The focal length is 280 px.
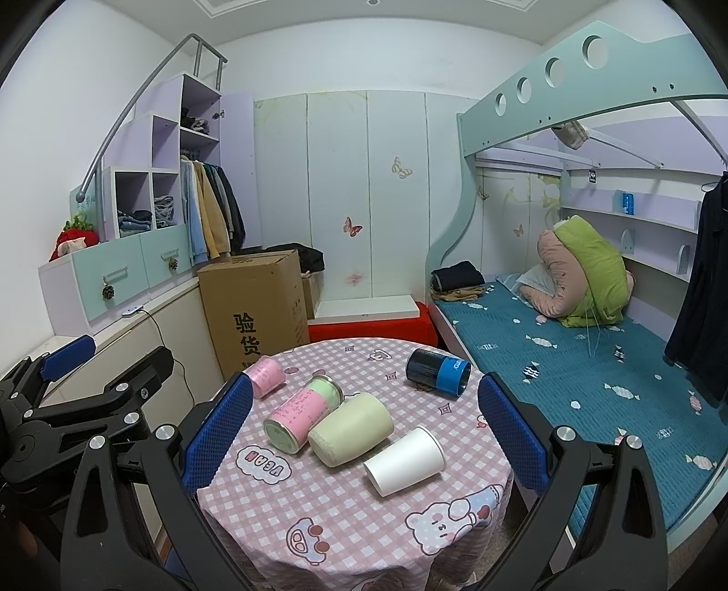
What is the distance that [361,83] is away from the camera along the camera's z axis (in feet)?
5.004

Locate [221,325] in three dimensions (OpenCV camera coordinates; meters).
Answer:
(-0.696, 0.145, 1.256)

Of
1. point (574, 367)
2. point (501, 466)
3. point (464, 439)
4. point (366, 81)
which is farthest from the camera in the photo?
point (366, 81)

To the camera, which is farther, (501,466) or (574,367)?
(574,367)

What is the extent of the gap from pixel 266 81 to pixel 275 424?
6.966ft

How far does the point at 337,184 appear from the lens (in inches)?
68.87

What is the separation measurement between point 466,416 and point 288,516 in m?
0.321

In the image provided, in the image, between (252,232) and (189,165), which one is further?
(252,232)

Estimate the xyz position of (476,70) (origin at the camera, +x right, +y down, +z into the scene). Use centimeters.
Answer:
(84.8, -168.8, 147.0)

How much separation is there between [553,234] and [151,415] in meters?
2.208

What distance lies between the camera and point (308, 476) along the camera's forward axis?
0.332 m

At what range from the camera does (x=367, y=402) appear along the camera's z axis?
379mm

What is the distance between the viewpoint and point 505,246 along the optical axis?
187.7 cm

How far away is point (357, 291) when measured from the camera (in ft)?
6.489

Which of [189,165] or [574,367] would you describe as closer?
[574,367]

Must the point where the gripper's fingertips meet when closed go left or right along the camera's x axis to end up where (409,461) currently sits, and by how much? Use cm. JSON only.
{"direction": "right", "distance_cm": 5.4}

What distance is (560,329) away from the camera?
1.203m

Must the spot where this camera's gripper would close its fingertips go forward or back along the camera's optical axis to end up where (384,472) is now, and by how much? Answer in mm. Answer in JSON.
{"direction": "forward", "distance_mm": 155}

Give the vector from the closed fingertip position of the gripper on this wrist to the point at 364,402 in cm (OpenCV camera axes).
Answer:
(0.0, 11.4, 25.0)

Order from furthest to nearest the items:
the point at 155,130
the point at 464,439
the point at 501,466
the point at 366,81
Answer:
the point at 366,81 → the point at 155,130 → the point at 464,439 → the point at 501,466

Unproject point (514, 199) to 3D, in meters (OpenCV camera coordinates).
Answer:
(1.109, -0.707, 1.760)

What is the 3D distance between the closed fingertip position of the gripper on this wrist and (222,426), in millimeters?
69

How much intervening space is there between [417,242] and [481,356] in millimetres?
1015

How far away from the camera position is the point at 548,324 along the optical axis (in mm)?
1275

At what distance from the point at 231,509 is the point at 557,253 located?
1.756 meters

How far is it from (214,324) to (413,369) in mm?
1123

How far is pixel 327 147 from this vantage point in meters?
1.666
